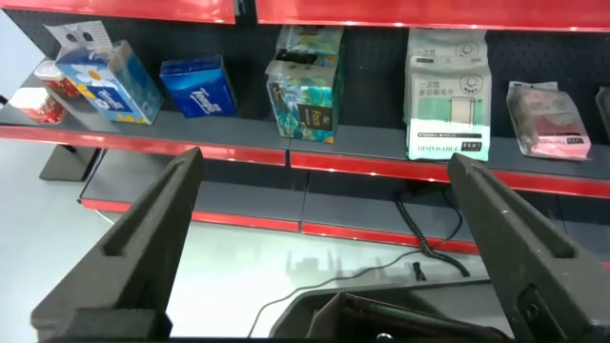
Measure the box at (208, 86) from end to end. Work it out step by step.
Actual size ≈ 14.6 cm
Opposite edges: (169, 91), (230, 84)
Apparent size = √((230 − 169)² + (91 − 84)²) = 61 px
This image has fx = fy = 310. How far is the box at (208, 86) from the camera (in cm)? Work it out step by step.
Distance = focal length × actual size ÷ apparent size = 310 × 14.6 ÷ 61 = 74.2 cm
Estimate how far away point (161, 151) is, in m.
0.821
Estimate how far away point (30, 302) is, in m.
1.236
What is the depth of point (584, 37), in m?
0.730
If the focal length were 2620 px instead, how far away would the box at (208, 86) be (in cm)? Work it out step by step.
Distance = focal length × actual size ÷ apparent size = 2620 × 14.6 ÷ 61 = 627.1 cm
